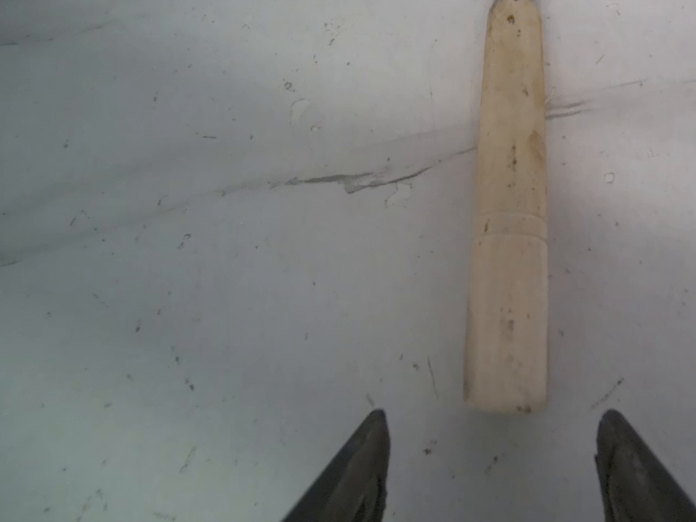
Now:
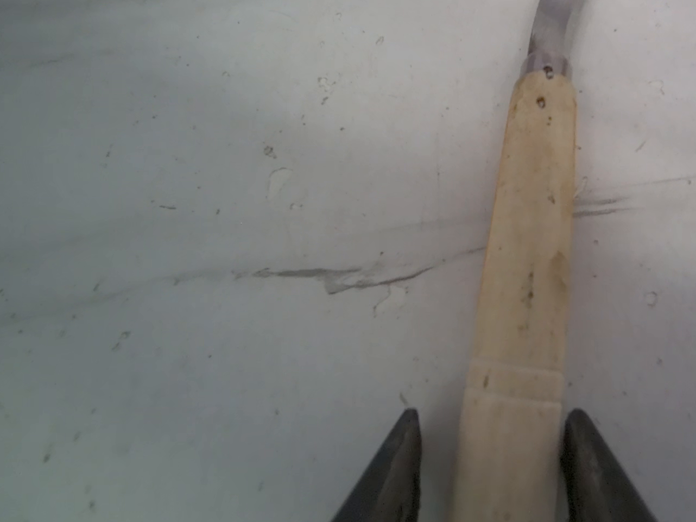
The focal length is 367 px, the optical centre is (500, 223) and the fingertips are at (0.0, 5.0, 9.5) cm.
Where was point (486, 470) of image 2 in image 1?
[492, 284]
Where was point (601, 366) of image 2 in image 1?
[570, 231]
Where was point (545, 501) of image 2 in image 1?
[538, 302]
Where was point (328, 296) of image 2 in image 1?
[348, 195]
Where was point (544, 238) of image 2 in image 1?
[522, 121]
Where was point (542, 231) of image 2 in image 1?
[520, 115]
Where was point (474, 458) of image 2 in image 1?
[481, 279]
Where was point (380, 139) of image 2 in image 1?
[381, 69]
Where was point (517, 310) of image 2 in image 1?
[505, 174]
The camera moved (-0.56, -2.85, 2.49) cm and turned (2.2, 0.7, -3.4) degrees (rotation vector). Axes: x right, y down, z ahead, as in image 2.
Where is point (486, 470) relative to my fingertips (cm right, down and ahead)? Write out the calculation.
In image 1: (492, 284)
Lens distortion: small
Corrected for the turn = (492, 284) rotated by (-2.2, -0.7, 3.4) degrees = (483, 298)
Shift in y = 298 - 470 = -172 px
Pixels from centre = 298 - 223 = 75 px
Depth = (focal length × move down - pixels from centre × move ahead) / shift = (367 × (-2.85) - 75 × 2.49) / (-172) = (-1045.95 - 186.75) / (-172) = -1232.7 / (-172) = 7.2 cm
Right of the camera ≈ -0.3 cm
Down from the camera ≈ 4.6 cm
From the fingertips = (right, down, depth) - fingertips = (-0.3, 4.6, 7.2) - (0.0, 5.0, 9.5) = (-0.3, -0.4, -2.3) cm
Between the fingers? maybe
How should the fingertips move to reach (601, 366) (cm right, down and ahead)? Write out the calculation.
In image 1: (570, 231)
Lens distortion: small
Corrected for the turn = (570, 231) rotated by (-2.2, -0.7, 3.4) degrees = (564, 249)
Shift in y = 249 - 366 = -117 px
Pixels from centre = 249 - 223 = 26 px
Depth = (focal length × move down - pixels from centre × move ahead) / shift = (367 × (-2.85) - 26 × 2.49) / (-117) = (-1045.95 - 64.74) / (-117) = -1110.69 / (-117) = 9.5 cm
Right of the camera ≈ 2.6 cm
Down from the camera ≈ 3.5 cm
From the fingertips = (right, down, depth) - fingertips = (2.6, 3.5, 9.5) - (0.0, 5.0, 9.5) = (2.6, -1.5, 0.0) cm
Between the fingers? maybe
